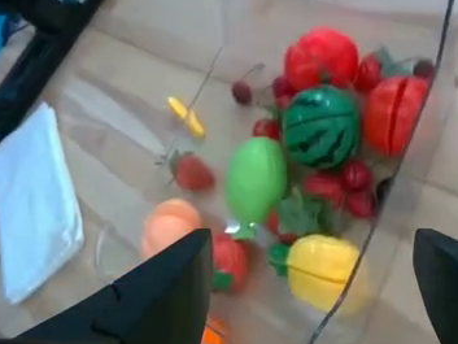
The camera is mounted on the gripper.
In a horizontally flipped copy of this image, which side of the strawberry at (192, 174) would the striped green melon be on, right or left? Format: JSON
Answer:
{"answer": "left"}
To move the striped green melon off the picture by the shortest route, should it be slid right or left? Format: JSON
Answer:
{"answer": "right"}
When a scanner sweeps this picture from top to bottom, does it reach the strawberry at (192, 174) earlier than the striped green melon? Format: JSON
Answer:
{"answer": "no"}
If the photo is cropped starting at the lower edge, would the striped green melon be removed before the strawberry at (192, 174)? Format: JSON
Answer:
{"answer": "no"}
